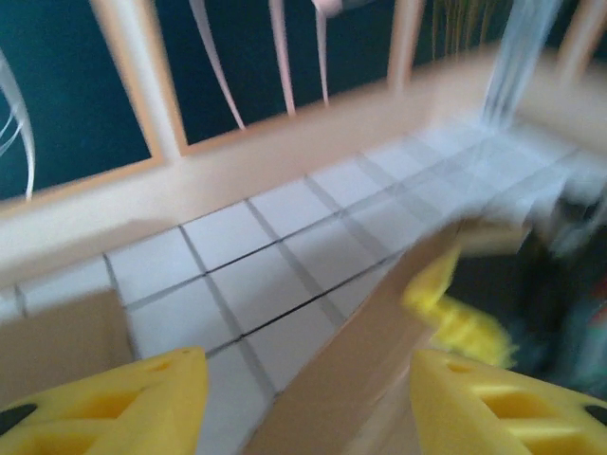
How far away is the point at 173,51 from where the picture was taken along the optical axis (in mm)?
378

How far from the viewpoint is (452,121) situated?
0.69 metres

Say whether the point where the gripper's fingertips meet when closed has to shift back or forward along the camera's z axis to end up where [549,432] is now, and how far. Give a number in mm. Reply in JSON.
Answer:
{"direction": "back", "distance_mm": 36}

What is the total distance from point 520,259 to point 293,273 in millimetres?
290

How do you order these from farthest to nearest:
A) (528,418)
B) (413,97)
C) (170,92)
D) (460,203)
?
(413,97) → (460,203) → (170,92) → (528,418)

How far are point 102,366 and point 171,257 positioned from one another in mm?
173

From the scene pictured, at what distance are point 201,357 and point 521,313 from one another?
14.7 cm

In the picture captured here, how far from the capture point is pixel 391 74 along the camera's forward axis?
0.55 metres

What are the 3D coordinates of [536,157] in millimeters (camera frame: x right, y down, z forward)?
(382, -117, 606)

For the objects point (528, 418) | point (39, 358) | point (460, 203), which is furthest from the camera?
point (460, 203)

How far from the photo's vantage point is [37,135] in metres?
0.36

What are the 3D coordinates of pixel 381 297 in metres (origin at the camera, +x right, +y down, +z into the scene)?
(0.049, 0.041, 0.230)

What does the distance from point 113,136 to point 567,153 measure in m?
0.68

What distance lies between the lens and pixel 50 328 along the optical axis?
34.8cm

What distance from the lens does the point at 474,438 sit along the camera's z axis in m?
0.06

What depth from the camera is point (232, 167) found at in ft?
1.65

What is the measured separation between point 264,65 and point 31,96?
23.6cm

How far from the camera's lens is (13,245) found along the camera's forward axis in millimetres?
412

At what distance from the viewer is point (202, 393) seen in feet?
0.30

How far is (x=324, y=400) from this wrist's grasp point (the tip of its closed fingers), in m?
0.11

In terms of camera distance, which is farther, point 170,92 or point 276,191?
point 276,191

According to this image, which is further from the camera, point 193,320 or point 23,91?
point 193,320

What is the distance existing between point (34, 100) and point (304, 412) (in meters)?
0.36

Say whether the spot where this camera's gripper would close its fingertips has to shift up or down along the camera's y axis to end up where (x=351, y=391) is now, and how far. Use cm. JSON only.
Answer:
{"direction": "down", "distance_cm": 4.7}

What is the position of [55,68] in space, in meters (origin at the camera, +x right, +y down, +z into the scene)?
(-0.222, -0.145, 0.335)

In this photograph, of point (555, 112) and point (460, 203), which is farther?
point (555, 112)

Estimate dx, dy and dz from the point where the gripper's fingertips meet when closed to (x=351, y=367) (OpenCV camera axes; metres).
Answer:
(0.025, 0.038, 0.103)
